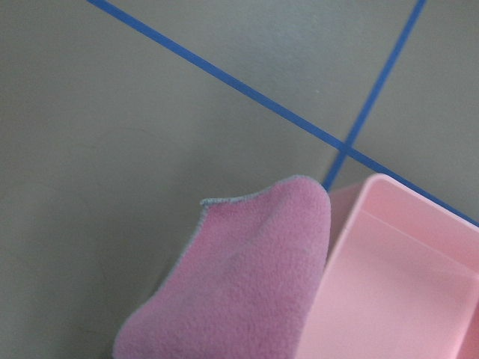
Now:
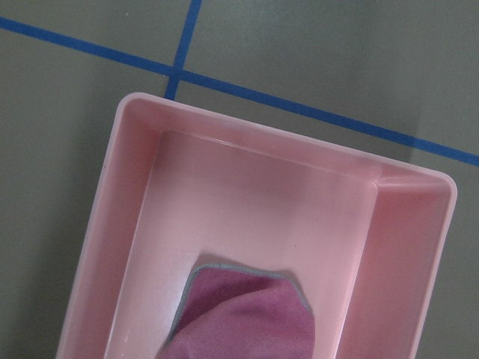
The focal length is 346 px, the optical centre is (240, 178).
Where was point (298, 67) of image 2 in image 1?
[438, 167]
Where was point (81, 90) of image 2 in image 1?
[266, 145]
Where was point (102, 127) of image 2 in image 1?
[277, 180]
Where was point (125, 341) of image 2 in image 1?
out of view
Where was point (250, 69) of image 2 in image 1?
[403, 160]
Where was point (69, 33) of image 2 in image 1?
[266, 94]
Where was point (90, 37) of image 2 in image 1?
[282, 102]
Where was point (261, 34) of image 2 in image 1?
[415, 134]
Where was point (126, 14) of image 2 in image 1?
[315, 91]
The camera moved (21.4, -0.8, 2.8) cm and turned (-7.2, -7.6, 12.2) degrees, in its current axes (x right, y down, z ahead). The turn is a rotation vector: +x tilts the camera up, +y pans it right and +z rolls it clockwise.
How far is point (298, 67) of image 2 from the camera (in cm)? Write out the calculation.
Same point in image 1: (438, 167)
Lens distortion: small
With the camera's turn undone = (438, 167) rotated by (7.2, 7.6, -12.2) degrees = (496, 68)
Parallax in x = 496 - 298 = 198 px
Pixels from centre = 496 - 240 = 256 px
Depth = (focal length · move right - pixels from centre · move ahead) / parallax = (346 · 21.4 - 256 · 2.8) / 198 = (7404.4 - 716.8) / 198 = 6687.6 / 198 = 33.8 cm
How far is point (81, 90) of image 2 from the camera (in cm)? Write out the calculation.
Same point in image 1: (266, 145)
Lens distortion: small
With the camera's turn undone = (266, 145) rotated by (7.2, 7.6, -12.2) degrees = (301, 90)
Parallax in x = 301 - 81 = 220 px
Pixels from centre = 301 - 240 = 61 px
Depth = (focal length · move right - pixels from centre · move ahead) / parallax = (346 · 21.4 - 61 · 2.8) / 220 = (7404.4 - 170.8) / 220 = 7233.6 / 220 = 32.9 cm
